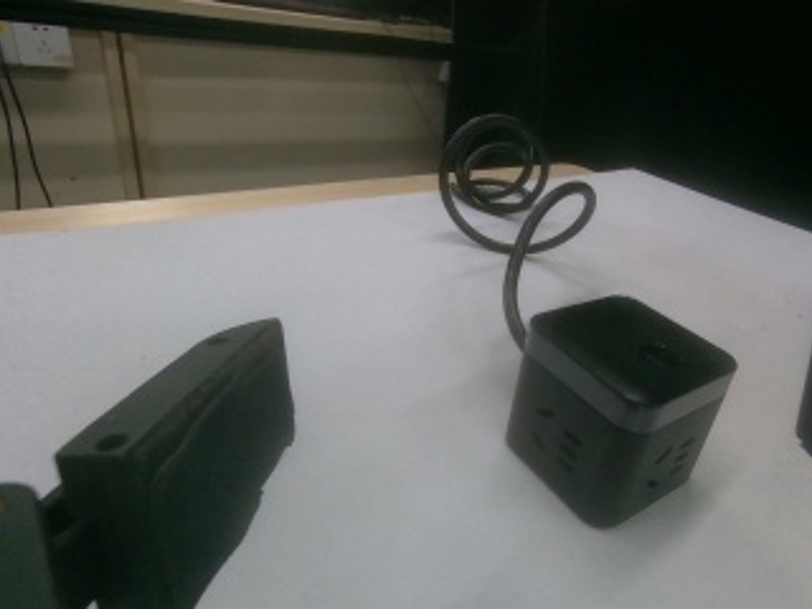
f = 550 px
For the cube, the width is 7.5 cm.
